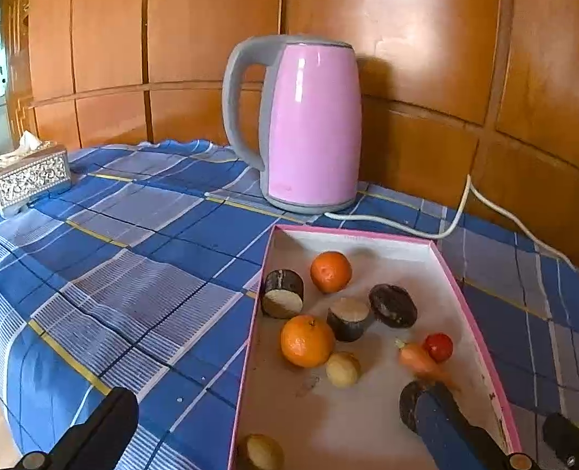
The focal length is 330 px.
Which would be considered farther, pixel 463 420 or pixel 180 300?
pixel 180 300

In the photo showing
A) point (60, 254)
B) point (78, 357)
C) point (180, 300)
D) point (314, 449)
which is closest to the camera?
point (314, 449)

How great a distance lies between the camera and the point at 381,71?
1.651 feet

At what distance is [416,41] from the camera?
0.45 meters

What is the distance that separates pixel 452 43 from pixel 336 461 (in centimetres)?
57.3

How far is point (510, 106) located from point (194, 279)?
0.53 m

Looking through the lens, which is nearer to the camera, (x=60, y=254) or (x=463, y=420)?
(x=463, y=420)

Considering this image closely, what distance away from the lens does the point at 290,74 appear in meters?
0.38

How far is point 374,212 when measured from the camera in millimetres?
475

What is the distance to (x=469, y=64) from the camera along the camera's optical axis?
0.43 meters

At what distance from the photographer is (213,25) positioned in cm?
58.7

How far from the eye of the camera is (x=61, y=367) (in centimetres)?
21.0

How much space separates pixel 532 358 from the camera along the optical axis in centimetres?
25.7

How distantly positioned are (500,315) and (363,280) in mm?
165

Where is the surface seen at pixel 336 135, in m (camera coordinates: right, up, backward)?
(0.060, 0.129, -0.413)

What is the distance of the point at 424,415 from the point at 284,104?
382 mm

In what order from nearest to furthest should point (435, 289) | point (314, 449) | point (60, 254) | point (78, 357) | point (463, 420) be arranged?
point (463, 420) < point (314, 449) < point (78, 357) < point (435, 289) < point (60, 254)

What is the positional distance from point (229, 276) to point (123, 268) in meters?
0.12

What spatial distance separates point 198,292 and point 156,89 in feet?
2.08

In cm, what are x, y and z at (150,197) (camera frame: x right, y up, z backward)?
(-21.7, 6.5, -49.6)

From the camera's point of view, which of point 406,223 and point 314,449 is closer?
point 314,449

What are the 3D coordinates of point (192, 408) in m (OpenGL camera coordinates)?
(-0.065, -0.114, -0.194)

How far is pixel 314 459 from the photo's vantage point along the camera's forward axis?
16.9cm
